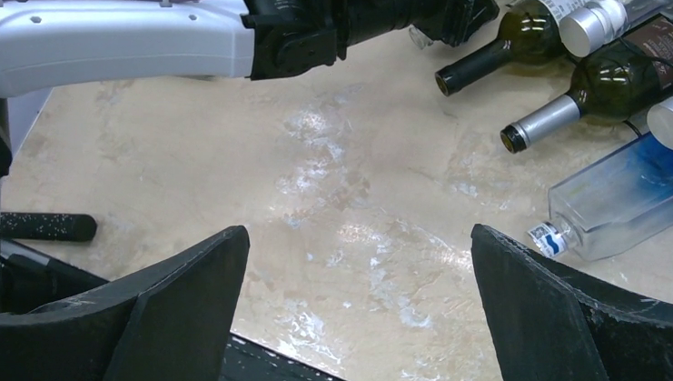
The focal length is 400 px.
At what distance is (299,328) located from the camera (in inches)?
17.22

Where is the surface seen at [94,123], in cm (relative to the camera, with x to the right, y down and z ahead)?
(-39.2, -10.9, 66.0)

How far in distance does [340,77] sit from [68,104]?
0.49m

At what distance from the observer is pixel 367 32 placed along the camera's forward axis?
360 mm

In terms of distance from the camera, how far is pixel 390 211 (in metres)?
0.44

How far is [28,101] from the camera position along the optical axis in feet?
2.42

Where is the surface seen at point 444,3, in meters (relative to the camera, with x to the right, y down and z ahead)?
(0.107, -0.184, 0.378)

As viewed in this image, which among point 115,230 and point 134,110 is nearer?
point 115,230

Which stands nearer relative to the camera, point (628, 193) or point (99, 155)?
point (628, 193)

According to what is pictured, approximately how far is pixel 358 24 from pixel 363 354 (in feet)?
1.06

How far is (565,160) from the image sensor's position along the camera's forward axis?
0.40 m

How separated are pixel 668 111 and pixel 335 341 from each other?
349 mm

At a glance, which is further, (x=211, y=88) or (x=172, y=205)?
(x=211, y=88)

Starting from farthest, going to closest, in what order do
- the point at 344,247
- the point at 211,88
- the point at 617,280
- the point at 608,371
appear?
the point at 211,88
the point at 344,247
the point at 617,280
the point at 608,371

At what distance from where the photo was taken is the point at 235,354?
0.45 m

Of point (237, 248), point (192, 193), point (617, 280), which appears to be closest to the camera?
point (237, 248)

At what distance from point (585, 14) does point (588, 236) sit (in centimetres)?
16.7

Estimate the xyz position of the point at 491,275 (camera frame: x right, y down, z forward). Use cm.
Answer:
(5.0, 2.8, 12.5)

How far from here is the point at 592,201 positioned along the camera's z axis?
306 mm

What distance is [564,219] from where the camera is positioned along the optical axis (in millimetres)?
322

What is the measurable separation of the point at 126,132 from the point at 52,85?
1.210 ft

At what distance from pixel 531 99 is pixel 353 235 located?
0.830 feet

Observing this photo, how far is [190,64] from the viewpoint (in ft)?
1.02
